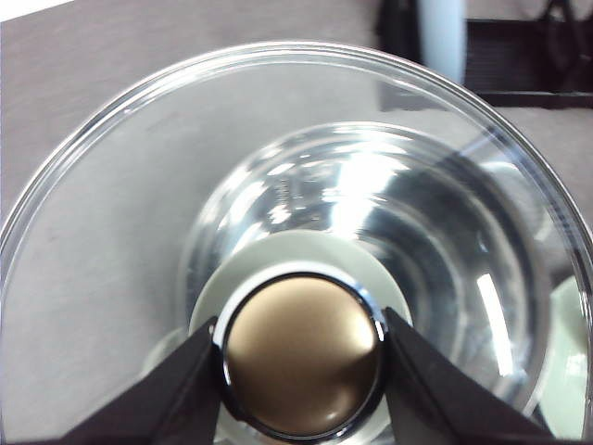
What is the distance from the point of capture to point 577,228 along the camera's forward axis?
16.3cm

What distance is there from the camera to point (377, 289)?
0.395 feet

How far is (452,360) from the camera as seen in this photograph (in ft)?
0.576

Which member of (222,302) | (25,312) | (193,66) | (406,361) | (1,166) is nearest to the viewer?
(406,361)

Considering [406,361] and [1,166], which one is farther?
[1,166]

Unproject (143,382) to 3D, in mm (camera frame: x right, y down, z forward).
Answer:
(-31, 30, 79)

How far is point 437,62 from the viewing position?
390mm

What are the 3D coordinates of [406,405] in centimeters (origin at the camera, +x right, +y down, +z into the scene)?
(2.0, 3.8, 8.8)

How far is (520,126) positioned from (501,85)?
0.054 meters

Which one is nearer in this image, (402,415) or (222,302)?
(402,415)

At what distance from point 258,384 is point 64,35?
56.3 cm

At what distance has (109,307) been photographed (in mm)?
398

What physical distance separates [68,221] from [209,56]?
1.114 ft

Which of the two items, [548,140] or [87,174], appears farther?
[548,140]

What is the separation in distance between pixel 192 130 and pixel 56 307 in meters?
0.221

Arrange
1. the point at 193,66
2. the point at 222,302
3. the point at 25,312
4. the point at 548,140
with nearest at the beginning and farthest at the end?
the point at 222,302
the point at 193,66
the point at 25,312
the point at 548,140

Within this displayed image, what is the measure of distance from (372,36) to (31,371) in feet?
1.665

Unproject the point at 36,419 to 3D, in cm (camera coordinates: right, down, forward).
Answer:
(-23.4, 17.0, 36.2)

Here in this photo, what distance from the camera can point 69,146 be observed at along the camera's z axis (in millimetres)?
155

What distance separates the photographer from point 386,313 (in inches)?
4.19

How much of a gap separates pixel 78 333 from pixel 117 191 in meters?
0.144

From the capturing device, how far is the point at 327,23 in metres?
0.525

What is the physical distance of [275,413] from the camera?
0.308ft
